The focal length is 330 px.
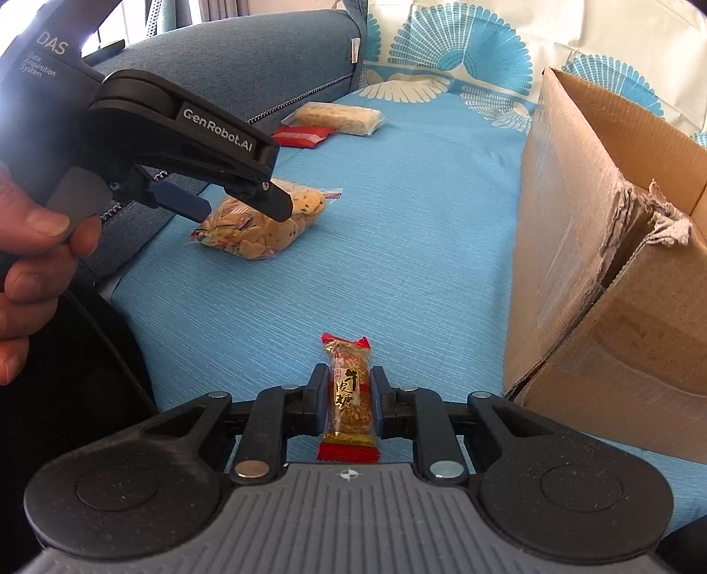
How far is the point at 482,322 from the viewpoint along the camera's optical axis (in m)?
0.20

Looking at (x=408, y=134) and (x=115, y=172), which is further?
(x=408, y=134)

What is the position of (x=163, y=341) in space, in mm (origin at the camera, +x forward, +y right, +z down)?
(187, -120, 29)

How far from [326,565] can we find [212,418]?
0.05 meters

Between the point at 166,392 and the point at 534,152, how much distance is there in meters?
0.35

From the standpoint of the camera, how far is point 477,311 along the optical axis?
20.6 centimetres

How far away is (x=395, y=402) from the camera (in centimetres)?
9.6

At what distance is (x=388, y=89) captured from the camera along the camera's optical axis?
0.49m

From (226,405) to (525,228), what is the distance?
23.3 cm

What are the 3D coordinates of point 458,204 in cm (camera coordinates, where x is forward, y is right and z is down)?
(28.2, 9.9, -8.4)

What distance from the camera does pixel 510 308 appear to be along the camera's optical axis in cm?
20.5

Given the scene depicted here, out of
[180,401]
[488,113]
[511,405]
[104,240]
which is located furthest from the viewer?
[488,113]

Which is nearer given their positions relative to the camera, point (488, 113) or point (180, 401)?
point (180, 401)

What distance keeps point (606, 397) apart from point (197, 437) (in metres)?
0.17

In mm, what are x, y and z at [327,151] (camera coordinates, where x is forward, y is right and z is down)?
(344, -25, -161)

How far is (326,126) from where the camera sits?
37.4 cm

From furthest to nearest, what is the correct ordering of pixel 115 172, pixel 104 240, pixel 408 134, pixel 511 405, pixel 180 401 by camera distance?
pixel 408 134 → pixel 104 240 → pixel 180 401 → pixel 115 172 → pixel 511 405

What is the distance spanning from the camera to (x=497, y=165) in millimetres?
335

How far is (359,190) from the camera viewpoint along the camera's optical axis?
0.29 meters

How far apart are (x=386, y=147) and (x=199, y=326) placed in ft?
0.92

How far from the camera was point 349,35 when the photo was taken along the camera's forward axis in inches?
17.60

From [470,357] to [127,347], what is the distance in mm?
214

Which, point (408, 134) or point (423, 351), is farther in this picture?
point (408, 134)
